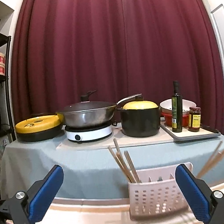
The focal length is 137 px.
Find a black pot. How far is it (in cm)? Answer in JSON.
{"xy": [140, 120], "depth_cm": 67.1}
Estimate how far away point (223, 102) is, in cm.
85.2
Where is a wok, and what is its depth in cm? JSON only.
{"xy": [90, 115], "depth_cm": 61.2}
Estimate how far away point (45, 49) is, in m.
0.898
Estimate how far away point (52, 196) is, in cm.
8.5
